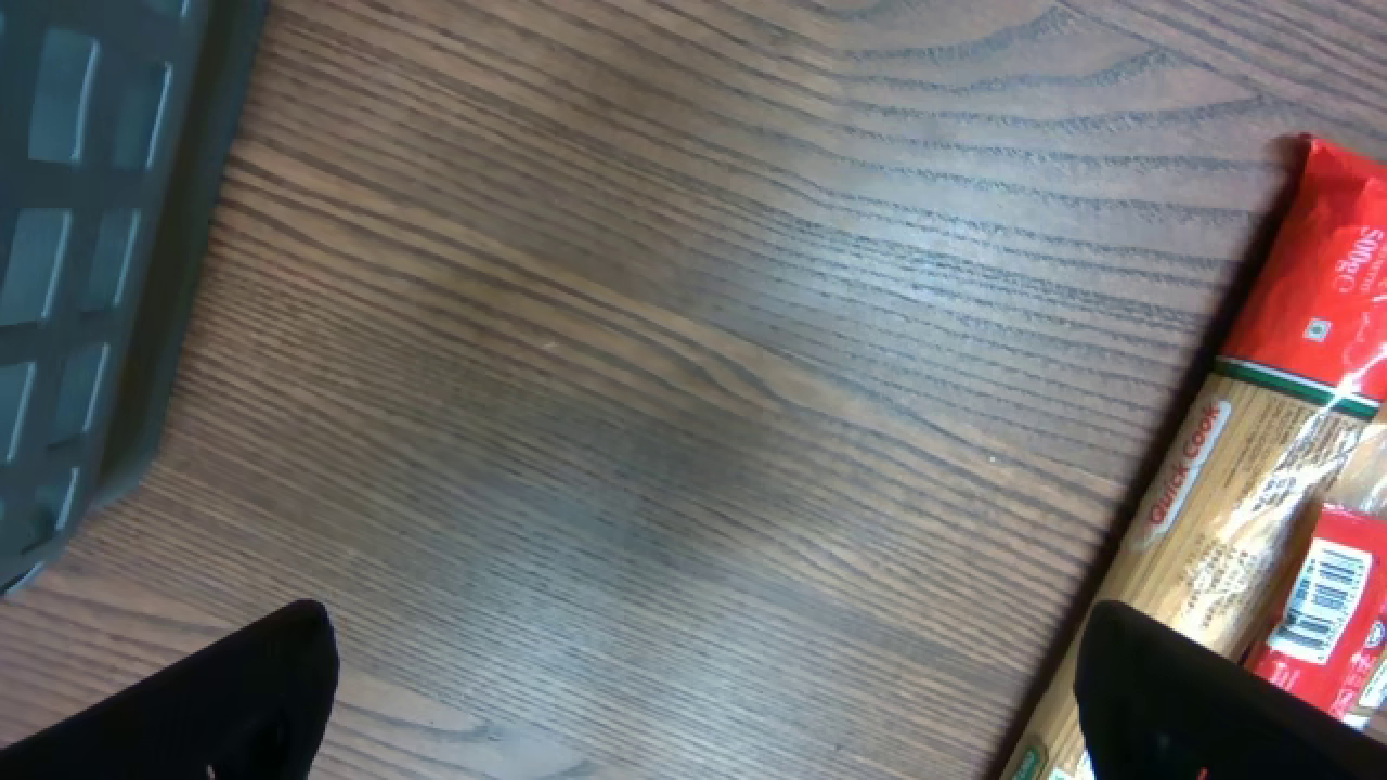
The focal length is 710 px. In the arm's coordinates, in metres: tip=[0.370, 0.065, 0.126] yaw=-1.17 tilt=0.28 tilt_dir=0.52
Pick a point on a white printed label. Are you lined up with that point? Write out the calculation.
White printed label: at (1331, 581)
Spot straight below the gripper: (707, 425)
Offset right in the image ~ 0.167 m
Offset up in the image ~ -0.031 m
Image right, in the arm's axes = (cos(yaw), sin(yaw)) = (cos(-1.17), sin(-1.17)) = (0.390, -0.921)
Image up, in the arm's axes = (-sin(yaw), cos(yaw)) = (0.921, 0.390)
Move = offset right * image right + offset up * image up = 0.167 * (0.390, -0.921) + (-0.031) * (0.921, 0.390) = (0.037, -0.166) m
New position = tip + move = (0.370, 0.065) + (0.037, -0.166) = (0.407, -0.101) m
Length of the move = sqrt(0.037**2 + (-0.166)**2) = 0.170 m
Lined up (within 0.02 m)? 0.170 >= 0.02, so no
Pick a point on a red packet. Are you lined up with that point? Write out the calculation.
Red packet: at (1316, 653)
Spot straight below the gripper: (707, 425)
Offset right in the image ~ 0.165 m
Offset up in the image ~ -0.051 m
Image right, in the arm's axes = (cos(yaw), sin(yaw)) = (cos(-1.17), sin(-1.17)) = (0.390, -0.921)
Image up, in the arm's axes = (-sin(yaw), cos(yaw)) = (0.921, 0.390)
Move = offset right * image right + offset up * image up = 0.165 * (0.390, -0.921) + (-0.051) * (0.921, 0.390) = (0.017, -0.172) m
New position = tip + move = (0.370, 0.065) + (0.017, -0.172) = (0.387, -0.107) m
Length of the move = sqrt(0.017**2 + (-0.172)**2) = 0.173 m
Lined up (within 0.02 m)? 0.173 >= 0.02, so no
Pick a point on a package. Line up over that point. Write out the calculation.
Package: at (1288, 401)
Spot straight below the gripper: (707, 425)
Offset right in the image ~ 0.164 m
Offset up in the image ~ 0.014 m
Image right, in the arm's axes = (cos(yaw), sin(yaw)) = (cos(-1.17), sin(-1.17)) = (0.390, -0.921)
Image up, in the arm's axes = (-sin(yaw), cos(yaw)) = (0.921, 0.390)
Move = offset right * image right + offset up * image up = 0.164 * (0.390, -0.921) + 0.014 * (0.921, 0.390) = (0.077, -0.146) m
New position = tip + move = (0.370, 0.065) + (0.077, -0.146) = (0.447, -0.081) m
Length of the move = sqrt(0.077**2 + (-0.146)**2) = 0.165 m
Lined up to begin with (within 0.02 m)? 0.165 >= 0.02, so no
